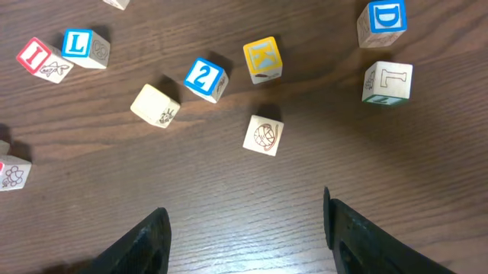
how much to move the arm left or right and up or down so it lines up with the drawing-faced cube at <85, 46>
Answer in cm. Use a full sentence. Answer: Aligning the claw with the drawing-faced cube at <85, 46> in the tool frame takes 15.8 cm left and 5.1 cm up.
Gripper aimed at the pale-topped wooden cube at <264, 129>, within 1 cm? Answer: Nope.
if the hand moves 28 cm straight ahead, does it still fall short of the pale-topped wooden cube at <264, 129> Answer: Nope.
